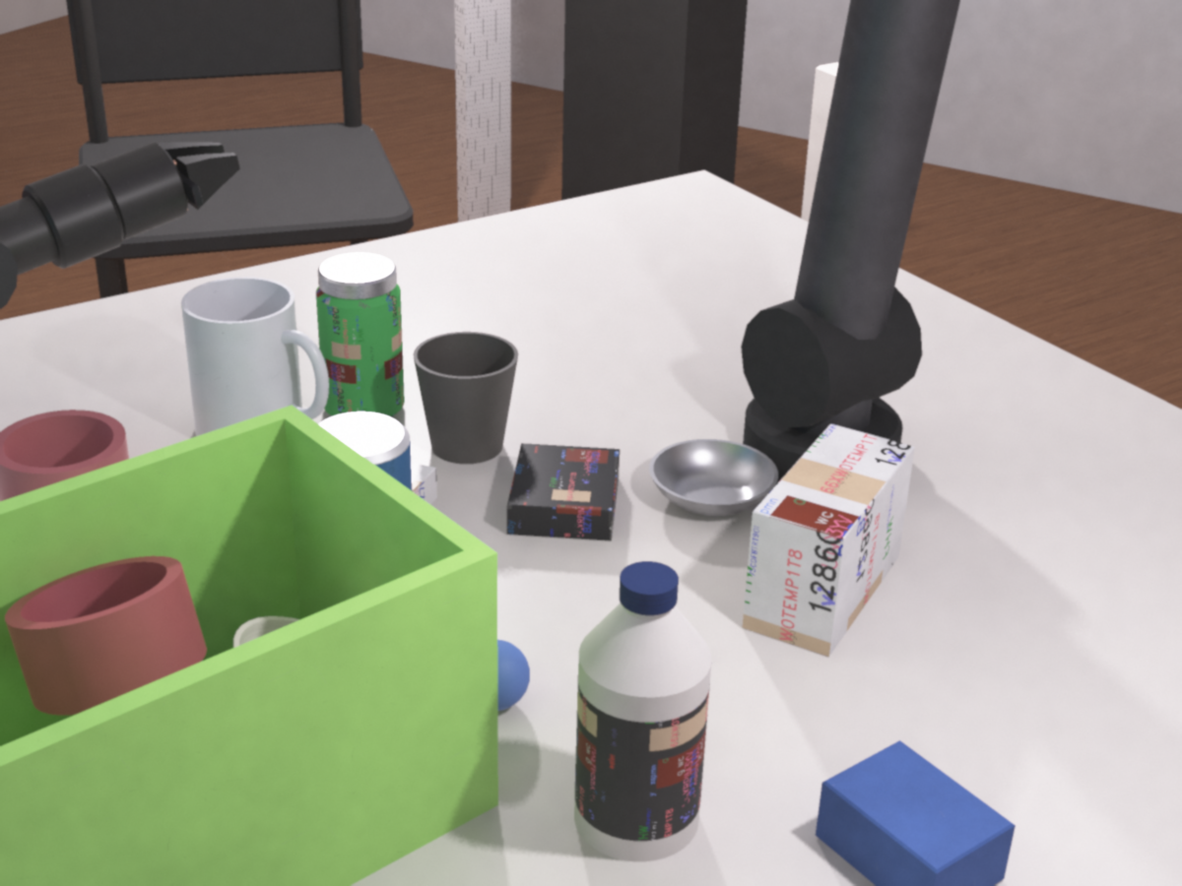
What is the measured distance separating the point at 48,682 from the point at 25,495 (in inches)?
4.20

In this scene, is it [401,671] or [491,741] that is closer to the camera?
[401,671]

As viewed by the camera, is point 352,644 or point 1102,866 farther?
point 1102,866

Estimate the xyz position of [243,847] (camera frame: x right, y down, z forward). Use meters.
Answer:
(-0.169, 0.197, 0.775)

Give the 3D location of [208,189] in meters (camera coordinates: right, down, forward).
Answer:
(-0.305, -0.202, 1.268)

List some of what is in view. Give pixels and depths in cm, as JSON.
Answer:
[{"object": "bottle", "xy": [641, 722], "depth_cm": 81.1}, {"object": "jar", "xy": [361, 334], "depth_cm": 122.3}]

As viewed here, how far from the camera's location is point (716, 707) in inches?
38.35

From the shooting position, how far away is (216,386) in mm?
1199

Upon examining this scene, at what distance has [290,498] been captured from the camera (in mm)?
953

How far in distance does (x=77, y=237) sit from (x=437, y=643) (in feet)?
1.854

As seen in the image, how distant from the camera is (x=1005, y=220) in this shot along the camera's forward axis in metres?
3.450

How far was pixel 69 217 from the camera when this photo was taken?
1196 millimetres

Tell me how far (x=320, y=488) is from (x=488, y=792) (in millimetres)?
198

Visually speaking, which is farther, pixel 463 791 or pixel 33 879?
pixel 463 791

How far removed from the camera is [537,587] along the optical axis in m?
1.080

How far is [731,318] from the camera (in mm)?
1462

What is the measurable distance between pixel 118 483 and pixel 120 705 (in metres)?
0.202

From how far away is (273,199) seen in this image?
2.191 metres
